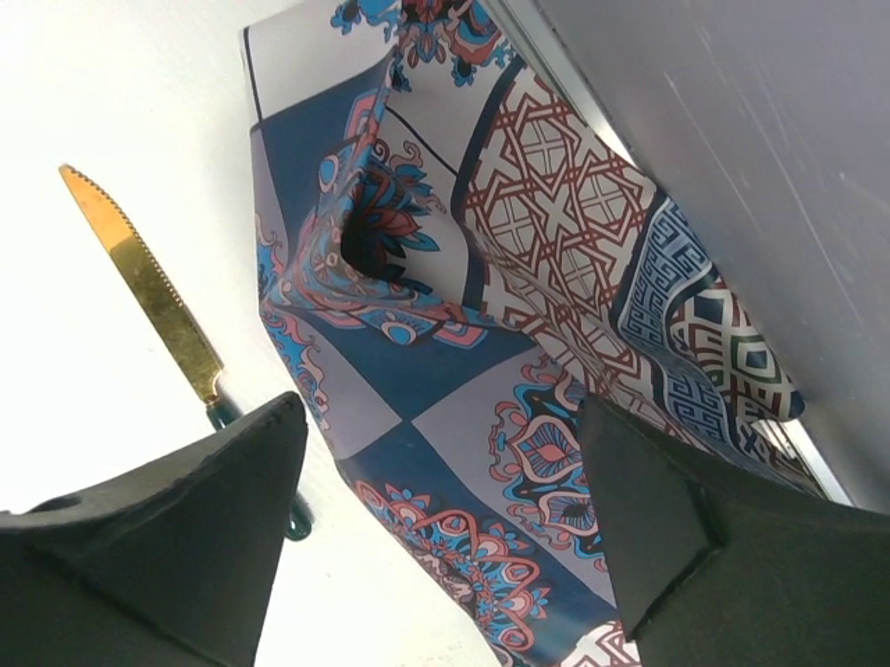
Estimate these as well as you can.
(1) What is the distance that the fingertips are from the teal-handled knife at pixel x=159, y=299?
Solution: 15.4 centimeters
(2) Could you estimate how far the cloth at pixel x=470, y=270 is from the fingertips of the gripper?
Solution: 4.5 centimeters
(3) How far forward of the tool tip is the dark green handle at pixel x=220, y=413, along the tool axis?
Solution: 5.1 centimeters
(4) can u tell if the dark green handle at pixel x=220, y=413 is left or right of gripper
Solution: left
